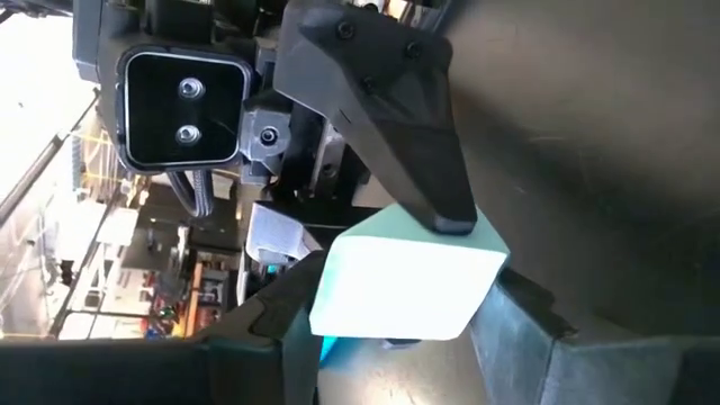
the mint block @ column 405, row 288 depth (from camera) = 8.9 cm
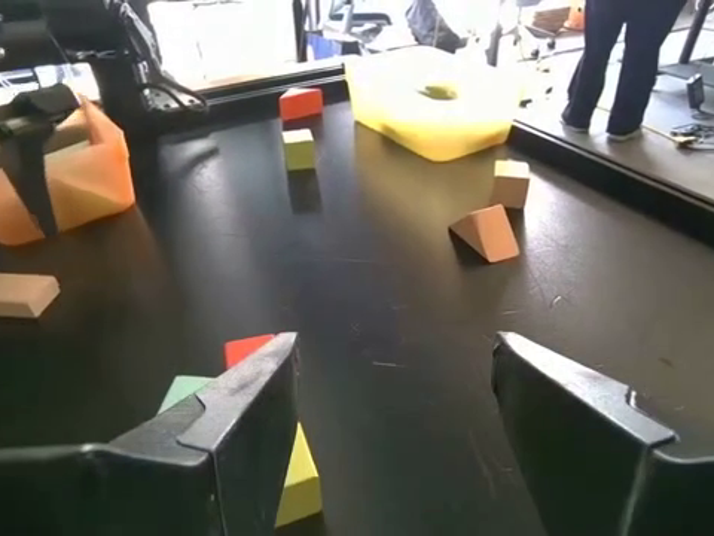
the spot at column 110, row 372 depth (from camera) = 29.0 cm
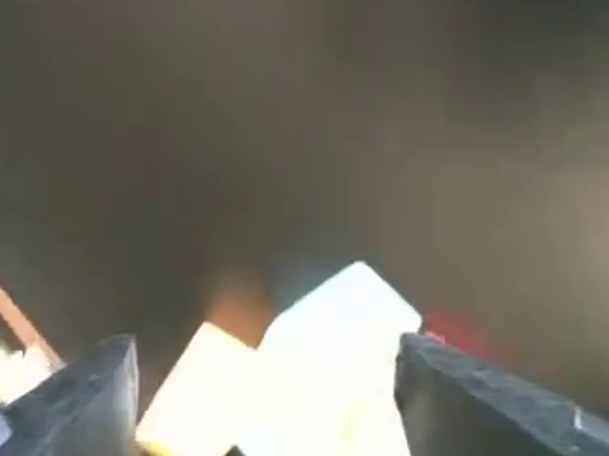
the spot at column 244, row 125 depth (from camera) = 18.1 cm
